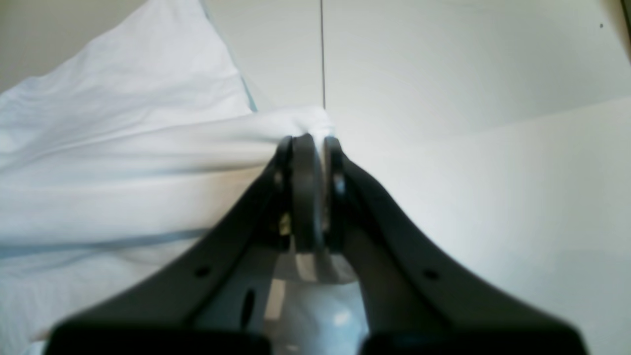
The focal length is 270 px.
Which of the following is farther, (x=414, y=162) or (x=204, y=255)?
(x=414, y=162)

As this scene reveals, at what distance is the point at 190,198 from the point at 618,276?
247 mm

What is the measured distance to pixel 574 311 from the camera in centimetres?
15.2

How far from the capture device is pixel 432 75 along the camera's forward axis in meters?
0.179

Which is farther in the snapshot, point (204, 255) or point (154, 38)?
point (154, 38)

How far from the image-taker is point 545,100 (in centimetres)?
16.9

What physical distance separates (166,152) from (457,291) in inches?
6.17

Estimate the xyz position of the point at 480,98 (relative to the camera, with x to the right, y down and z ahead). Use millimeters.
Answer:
(106, -51, 174)

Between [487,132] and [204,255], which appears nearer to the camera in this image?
[204,255]

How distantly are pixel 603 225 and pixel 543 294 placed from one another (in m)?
0.054

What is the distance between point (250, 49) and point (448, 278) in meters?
0.197

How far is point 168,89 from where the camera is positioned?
0.173m

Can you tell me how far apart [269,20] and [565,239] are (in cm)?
23.9

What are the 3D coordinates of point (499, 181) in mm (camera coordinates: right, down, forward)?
(113, 2, 166)

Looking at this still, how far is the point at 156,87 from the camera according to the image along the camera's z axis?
17.4cm

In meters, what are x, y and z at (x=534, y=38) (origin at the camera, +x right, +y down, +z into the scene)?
(0.144, -0.092, 0.175)

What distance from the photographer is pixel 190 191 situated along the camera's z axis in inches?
5.98

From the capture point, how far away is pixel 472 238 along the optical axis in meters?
0.164

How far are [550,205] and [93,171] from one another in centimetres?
26.9

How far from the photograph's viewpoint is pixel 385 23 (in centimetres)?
18.7

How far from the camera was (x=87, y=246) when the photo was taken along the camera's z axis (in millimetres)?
153
